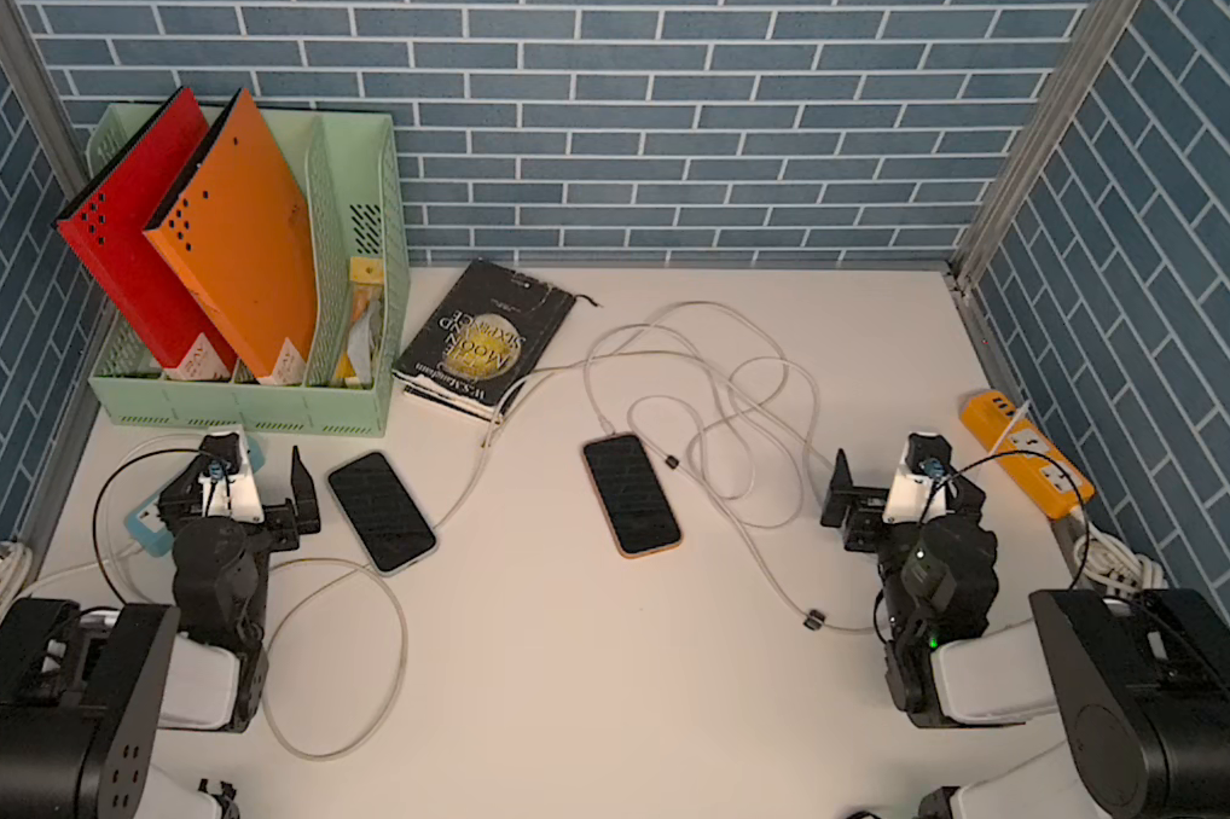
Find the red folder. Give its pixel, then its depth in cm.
(102, 228), 87.6 cm
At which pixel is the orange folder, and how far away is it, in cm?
(248, 201), 98.4 cm
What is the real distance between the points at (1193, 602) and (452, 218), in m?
0.902
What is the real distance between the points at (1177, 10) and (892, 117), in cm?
28.9
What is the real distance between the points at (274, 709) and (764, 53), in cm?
87.3
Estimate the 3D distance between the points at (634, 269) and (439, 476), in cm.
44.6
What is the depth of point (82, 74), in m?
1.041
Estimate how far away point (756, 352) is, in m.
1.153
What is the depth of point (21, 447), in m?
1.038
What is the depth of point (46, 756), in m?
0.443
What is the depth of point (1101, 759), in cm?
47.7
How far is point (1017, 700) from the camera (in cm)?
59.6
